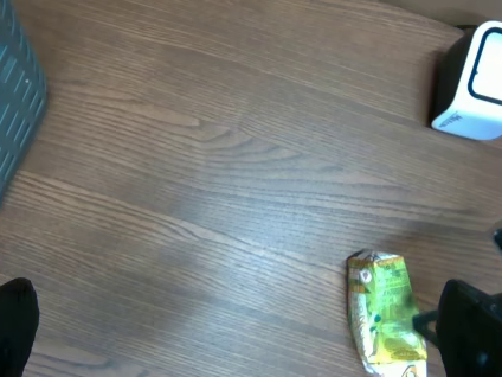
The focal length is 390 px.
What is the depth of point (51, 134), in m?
0.448
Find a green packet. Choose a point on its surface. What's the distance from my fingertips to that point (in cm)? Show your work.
Where the fingertips would meet: pixel (227, 301), depth: about 9.5 cm
Green packet: pixel (391, 346), depth: about 39.0 cm
Forward = object depth - fingertip depth = 39.0 - 9.5 = 29.5 cm
Right of the fingertips: about 16.5 cm
Down from the fingertips: about 15.2 cm
Total distance = sqrt(forward^2 + right^2 + down^2) = sqrt(29.5^2 + 16.5^2 + 15.2^2) = 37.1 cm
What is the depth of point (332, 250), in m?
0.458
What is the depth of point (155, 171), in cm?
45.3
